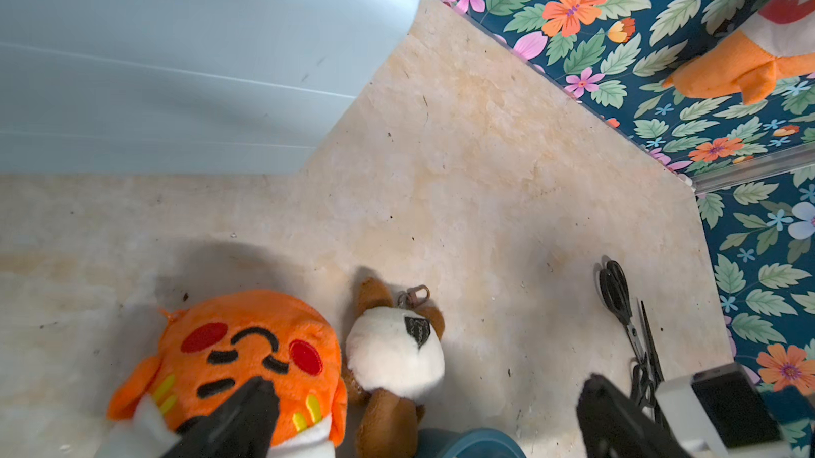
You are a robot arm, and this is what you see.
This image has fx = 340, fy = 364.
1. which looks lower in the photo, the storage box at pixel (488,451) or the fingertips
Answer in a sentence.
In the photo, the storage box at pixel (488,451) appears lower than the fingertips.
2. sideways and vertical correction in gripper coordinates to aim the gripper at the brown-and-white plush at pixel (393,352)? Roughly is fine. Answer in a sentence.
Aligning the claw with the brown-and-white plush at pixel (393,352) in the end effector's frame takes 2cm to the left and 8cm down.
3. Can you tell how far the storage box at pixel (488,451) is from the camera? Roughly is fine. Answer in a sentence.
The storage box at pixel (488,451) is at a depth of 21cm.
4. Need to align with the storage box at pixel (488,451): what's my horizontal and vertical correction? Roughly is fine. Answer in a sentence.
Centering the claw on the storage box at pixel (488,451) means moving it 3cm to the right and 14cm down.
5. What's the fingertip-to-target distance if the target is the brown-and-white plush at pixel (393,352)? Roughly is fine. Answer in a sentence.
Measured at the fingertips, my distance to the brown-and-white plush at pixel (393,352) is 12cm.
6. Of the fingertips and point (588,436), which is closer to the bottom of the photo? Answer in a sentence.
Point (588,436) is nearer the bottom of the photo than the fingertips.
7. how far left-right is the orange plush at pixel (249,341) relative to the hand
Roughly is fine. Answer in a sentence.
For the fingers to line up with the orange plush at pixel (249,341), the hand should shift 8cm to the left.
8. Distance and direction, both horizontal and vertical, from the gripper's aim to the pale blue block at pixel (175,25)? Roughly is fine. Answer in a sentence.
To aim the arm at the pale blue block at pixel (175,25), jog it 7cm to the left and 9cm up.
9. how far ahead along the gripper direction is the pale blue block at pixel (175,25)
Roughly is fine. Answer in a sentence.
In the pointing direction, the distance still to close between the jaws and the pale blue block at pixel (175,25) is 4cm.
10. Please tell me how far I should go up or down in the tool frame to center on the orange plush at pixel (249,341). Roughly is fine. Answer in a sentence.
In gripper coordinates, the vertical correction needed to align with the orange plush at pixel (249,341) is 3cm down.
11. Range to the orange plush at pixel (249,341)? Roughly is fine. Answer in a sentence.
Measured from the camera, the orange plush at pixel (249,341) is 15cm away.
